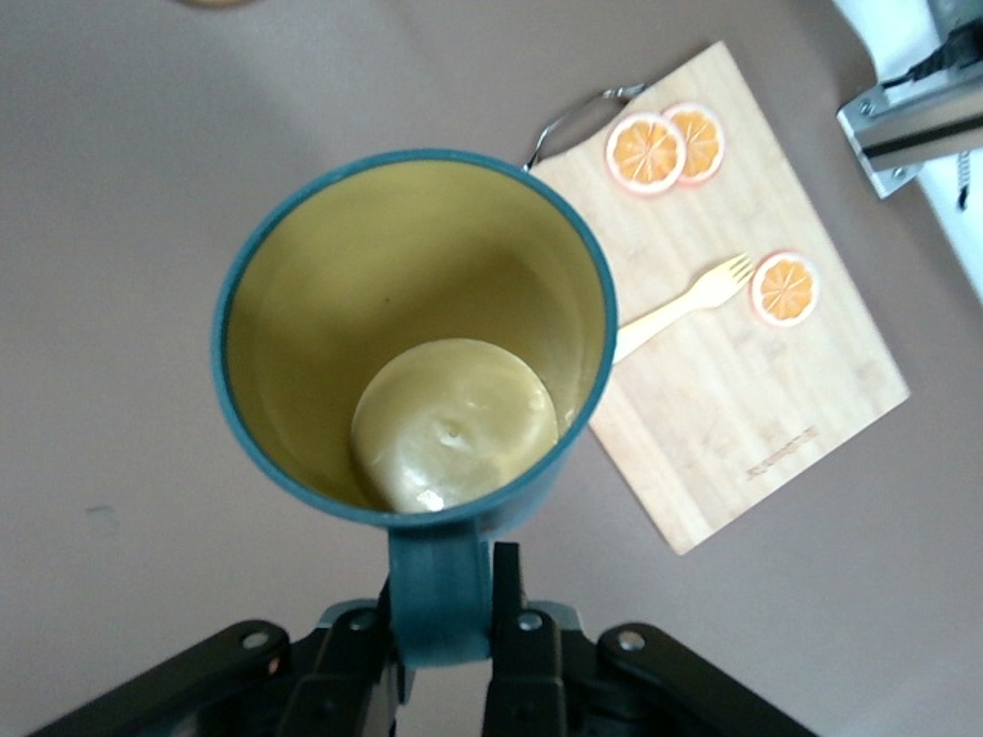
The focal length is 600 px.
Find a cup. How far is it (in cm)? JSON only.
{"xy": [404, 249], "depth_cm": 14.6}
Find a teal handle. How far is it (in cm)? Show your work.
Pixel: (438, 567)
Edge pixels: (390, 599), (491, 593)
Size in the image = √((491 − 390)² + (599 − 593)²) = 101 px
Actual size ≈ 1.9 cm
Depth = focal length × actual size ÷ size in the image = 600 × 1.9 ÷ 101 = 11.3 cm
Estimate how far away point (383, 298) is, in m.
0.158
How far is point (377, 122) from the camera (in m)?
0.433
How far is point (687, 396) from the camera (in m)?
0.477
